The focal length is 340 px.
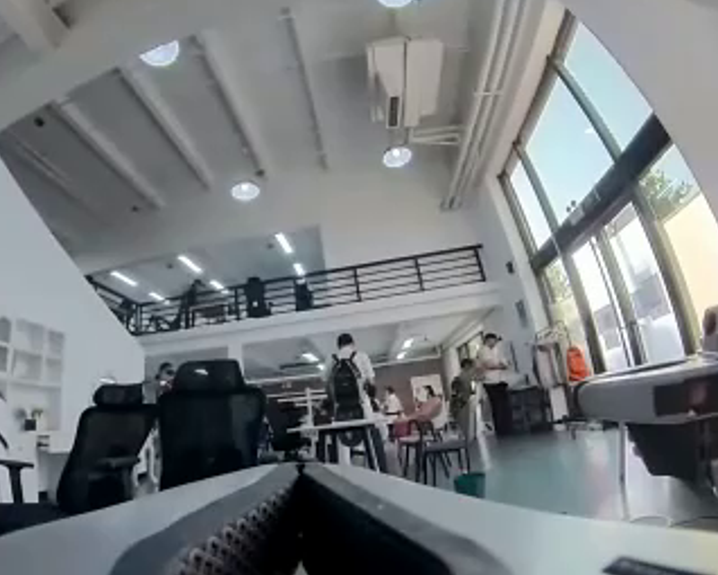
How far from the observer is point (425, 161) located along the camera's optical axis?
7.70 meters

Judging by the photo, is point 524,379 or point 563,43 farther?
point 524,379

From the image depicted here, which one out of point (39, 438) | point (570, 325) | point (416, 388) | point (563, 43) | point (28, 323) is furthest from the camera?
point (416, 388)

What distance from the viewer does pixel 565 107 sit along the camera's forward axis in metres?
4.31

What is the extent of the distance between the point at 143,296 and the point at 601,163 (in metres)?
8.95

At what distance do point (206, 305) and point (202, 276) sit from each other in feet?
2.58

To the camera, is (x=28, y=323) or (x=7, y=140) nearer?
(x=28, y=323)

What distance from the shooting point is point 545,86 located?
447.5cm

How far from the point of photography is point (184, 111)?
208.55 inches

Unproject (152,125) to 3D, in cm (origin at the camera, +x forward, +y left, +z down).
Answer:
(520.4, 365.4, -306.3)

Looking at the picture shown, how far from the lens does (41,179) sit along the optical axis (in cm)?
478.2

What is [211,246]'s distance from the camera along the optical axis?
7.06 m

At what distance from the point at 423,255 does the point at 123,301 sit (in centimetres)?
665.4

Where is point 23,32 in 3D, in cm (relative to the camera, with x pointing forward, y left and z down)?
(86.0, 140.1, -118.2)

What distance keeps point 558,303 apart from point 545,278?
1.740 feet

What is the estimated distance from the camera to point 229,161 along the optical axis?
6735mm

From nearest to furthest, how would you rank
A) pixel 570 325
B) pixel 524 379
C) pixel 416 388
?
pixel 570 325
pixel 524 379
pixel 416 388

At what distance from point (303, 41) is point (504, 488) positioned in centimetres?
632.5

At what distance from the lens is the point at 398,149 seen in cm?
640.3

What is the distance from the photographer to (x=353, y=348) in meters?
3.87

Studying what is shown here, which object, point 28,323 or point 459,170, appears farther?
point 459,170

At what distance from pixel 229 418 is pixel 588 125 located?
17.031ft

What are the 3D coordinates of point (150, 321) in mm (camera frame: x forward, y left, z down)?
(6419, 4453, 710)
